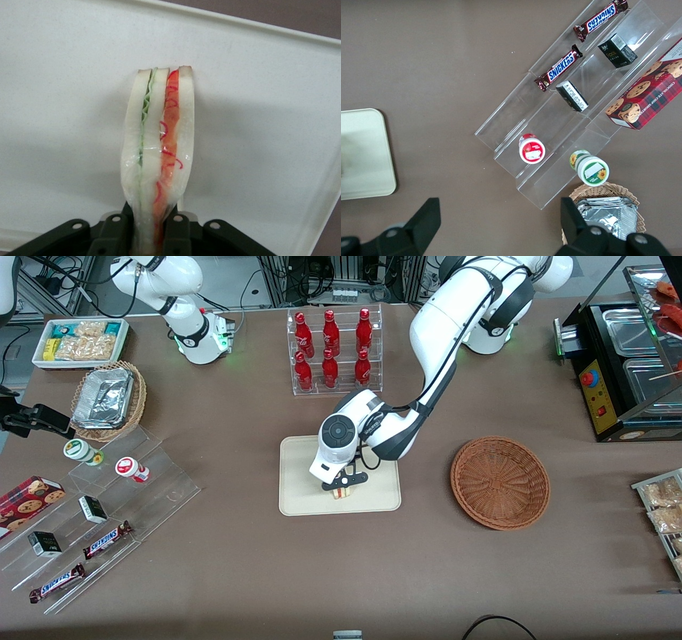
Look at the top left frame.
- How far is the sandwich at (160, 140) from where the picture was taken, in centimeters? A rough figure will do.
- 13 cm, roughly.
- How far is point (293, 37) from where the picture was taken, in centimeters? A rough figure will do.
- 18 cm, roughly.
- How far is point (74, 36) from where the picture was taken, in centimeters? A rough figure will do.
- 18 cm, roughly.
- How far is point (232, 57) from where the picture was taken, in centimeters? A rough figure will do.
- 19 cm, roughly.
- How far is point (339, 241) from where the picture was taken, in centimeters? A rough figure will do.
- 25 cm, roughly.
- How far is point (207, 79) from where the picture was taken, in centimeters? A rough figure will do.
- 19 cm, roughly.
